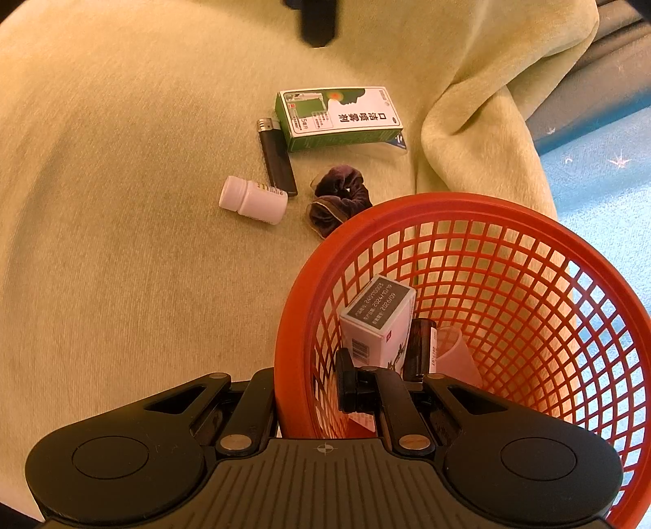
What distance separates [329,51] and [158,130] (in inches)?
10.86

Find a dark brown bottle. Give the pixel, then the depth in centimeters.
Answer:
(421, 346), 20.6 centimeters

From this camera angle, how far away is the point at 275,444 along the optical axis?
55 millimetres

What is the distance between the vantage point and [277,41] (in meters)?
0.268

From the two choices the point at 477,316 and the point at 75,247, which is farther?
the point at 477,316

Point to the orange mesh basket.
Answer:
[509, 261]

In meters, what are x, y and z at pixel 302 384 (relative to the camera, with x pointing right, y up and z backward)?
(-0.004, -0.029, -0.080)

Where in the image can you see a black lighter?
(277, 157)

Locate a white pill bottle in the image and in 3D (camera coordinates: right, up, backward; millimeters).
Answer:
(254,200), at (-46, 66, -207)

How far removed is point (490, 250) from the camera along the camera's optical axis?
191 mm

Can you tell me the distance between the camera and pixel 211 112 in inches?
8.34

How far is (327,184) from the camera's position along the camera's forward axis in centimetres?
25.1

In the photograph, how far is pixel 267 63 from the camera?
25.7cm

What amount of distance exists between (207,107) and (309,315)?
228 millimetres

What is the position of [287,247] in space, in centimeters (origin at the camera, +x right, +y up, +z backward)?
(-2.3, 3.2, -23.6)

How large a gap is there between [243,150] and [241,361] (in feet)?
0.584

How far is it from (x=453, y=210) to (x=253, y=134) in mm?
188

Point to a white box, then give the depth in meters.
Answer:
[379, 322], 0.154 meters

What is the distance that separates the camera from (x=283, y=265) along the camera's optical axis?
9.08 inches

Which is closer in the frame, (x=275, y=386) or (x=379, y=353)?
(x=275, y=386)

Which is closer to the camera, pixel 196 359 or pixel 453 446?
pixel 453 446

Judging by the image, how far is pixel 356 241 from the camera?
0.429 ft

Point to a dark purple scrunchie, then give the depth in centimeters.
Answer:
(340, 195), 25.6 centimeters
